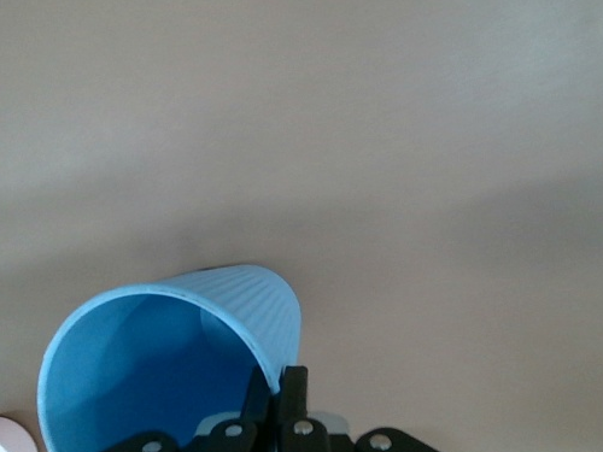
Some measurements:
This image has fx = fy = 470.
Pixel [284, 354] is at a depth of 17 centimetres.
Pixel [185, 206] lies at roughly 49 centimetres from the camera.
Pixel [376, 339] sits 48 centimetres from the camera.
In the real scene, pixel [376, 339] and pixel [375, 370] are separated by 4 centimetres, point to point.
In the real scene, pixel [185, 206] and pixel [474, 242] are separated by 29 centimetres, point to point.
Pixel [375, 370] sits 49 centimetres from the camera.
